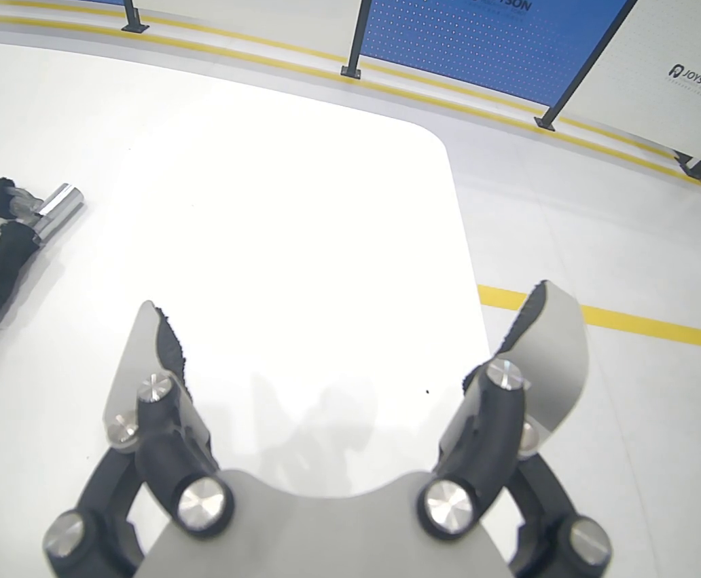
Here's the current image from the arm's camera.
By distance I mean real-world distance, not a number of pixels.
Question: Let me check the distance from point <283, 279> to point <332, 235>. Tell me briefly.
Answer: Roughly 2.6 inches in a straight line.

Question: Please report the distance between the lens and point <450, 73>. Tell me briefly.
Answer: About 86.5 inches from the camera.

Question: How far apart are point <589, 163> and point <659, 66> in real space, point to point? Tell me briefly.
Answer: Looks like 28.0 inches.

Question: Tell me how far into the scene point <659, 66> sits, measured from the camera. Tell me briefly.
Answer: It's 76.7 inches away.

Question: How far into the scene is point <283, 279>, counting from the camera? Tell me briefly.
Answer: Somewhere near 9.8 inches.

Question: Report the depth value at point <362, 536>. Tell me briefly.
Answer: It's 2.2 inches away.

